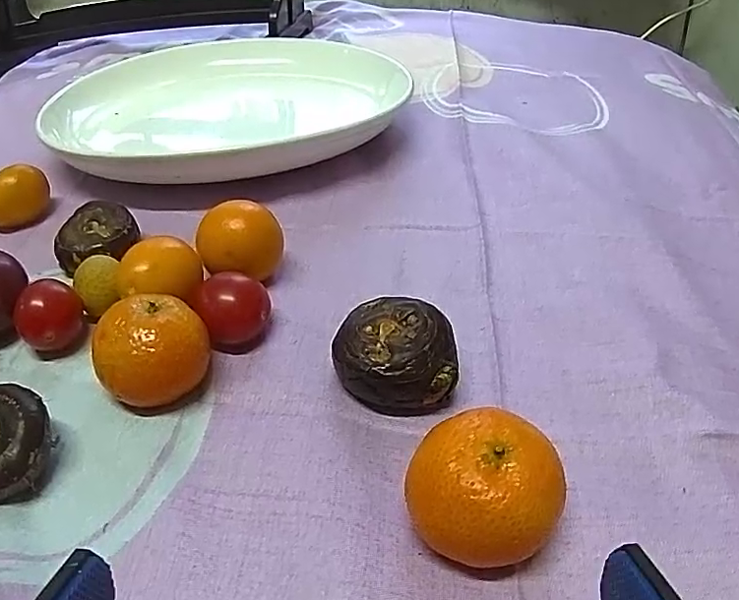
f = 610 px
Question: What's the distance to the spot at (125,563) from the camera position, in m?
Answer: About 0.158 meters

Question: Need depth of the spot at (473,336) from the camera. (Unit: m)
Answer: About 0.242 meters

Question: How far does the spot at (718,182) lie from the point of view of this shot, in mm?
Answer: About 368 millimeters

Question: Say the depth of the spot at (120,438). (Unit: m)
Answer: About 0.196 meters

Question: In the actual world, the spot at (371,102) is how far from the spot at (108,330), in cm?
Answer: About 28.5 centimeters

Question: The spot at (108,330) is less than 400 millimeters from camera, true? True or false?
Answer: True

